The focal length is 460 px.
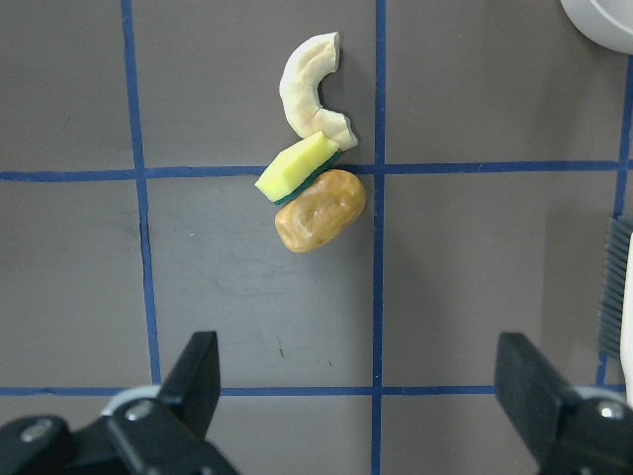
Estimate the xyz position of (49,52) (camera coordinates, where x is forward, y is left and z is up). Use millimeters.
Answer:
(441, 262, 178)

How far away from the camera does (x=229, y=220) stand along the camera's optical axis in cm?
46.1

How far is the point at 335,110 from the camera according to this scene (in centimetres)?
44.4

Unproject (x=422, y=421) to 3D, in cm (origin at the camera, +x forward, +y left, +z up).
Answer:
(48.1, -10.7, -19.4)

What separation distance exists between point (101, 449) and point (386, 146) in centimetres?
39.3

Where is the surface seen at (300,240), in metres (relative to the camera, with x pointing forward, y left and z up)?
(0.423, 0.019, -0.004)

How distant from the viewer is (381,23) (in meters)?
0.432

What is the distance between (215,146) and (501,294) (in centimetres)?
32.4

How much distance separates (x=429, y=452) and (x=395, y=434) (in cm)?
4.2

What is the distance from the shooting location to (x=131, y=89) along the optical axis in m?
0.444

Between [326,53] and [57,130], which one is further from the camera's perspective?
[57,130]

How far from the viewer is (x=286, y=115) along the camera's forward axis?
44.6cm

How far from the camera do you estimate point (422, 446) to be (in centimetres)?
48.4

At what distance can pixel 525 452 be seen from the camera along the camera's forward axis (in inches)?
19.02

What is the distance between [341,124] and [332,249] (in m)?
0.124

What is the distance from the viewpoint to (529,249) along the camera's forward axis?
1.508ft

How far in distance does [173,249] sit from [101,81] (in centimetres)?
17.7

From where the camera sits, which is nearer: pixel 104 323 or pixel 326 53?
pixel 326 53

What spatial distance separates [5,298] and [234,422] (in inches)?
10.68

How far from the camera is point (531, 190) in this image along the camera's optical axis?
453 mm

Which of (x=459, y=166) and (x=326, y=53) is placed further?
(x=459, y=166)
